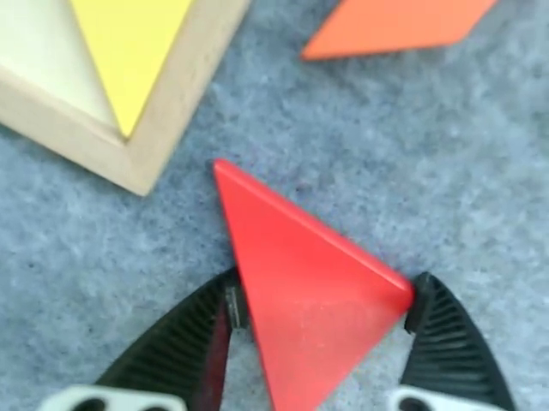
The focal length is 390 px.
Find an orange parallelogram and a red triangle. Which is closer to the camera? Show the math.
Orange parallelogram: pixel (394, 26), depth ≈ 8.3 cm
Red triangle: pixel (310, 290), depth ≈ 10.5 cm
Comparison: 8.3 < 10.5
Closer to the camera: orange parallelogram
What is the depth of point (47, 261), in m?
0.114
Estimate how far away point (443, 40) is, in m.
0.084
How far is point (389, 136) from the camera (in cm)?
10.0
